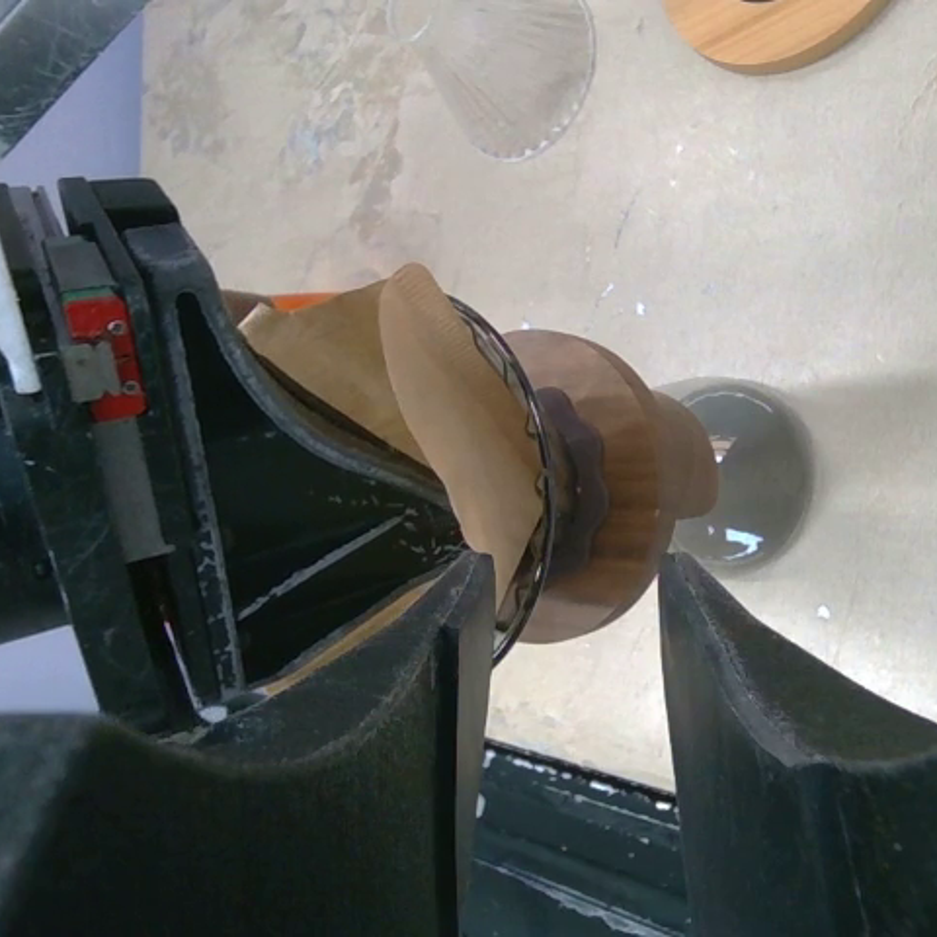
Q1. Fingertips to the round wooden disc at (772, 38), what's the distance?
1) 30 cm
2) 51 cm
3) 18 cm
4) 85 cm
A1. 1)

